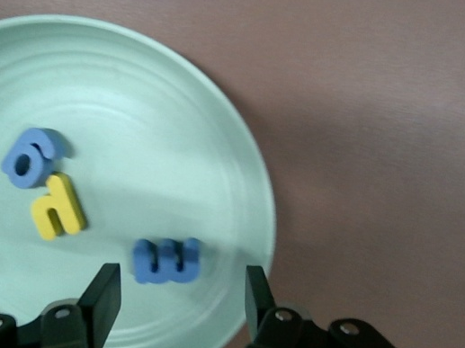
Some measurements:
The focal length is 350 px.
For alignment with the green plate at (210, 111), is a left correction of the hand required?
no
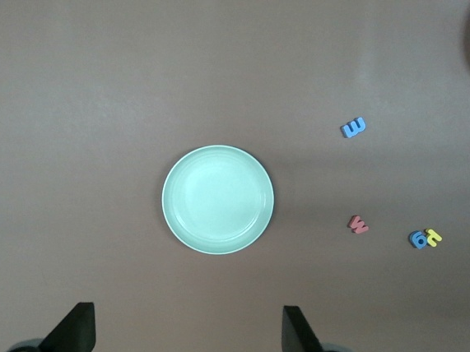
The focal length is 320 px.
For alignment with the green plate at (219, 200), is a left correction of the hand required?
no
